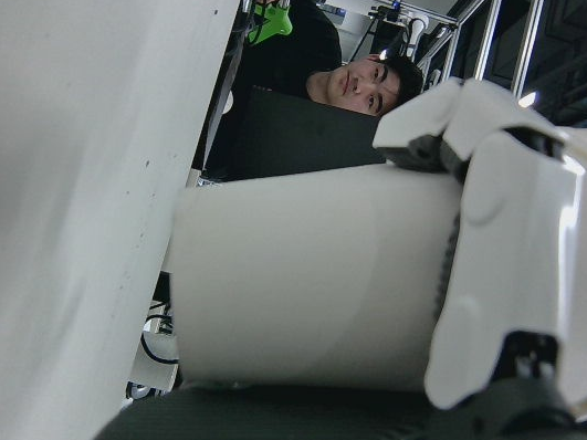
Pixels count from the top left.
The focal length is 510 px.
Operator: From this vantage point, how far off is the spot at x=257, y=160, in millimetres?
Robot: 674
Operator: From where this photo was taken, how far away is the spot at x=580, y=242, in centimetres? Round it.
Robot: 11
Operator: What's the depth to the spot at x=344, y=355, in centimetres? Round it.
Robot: 11
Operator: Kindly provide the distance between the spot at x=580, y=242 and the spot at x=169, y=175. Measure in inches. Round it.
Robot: 13
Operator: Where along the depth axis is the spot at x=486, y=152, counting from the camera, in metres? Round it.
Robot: 0.09
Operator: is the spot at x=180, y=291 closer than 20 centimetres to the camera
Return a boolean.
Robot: True
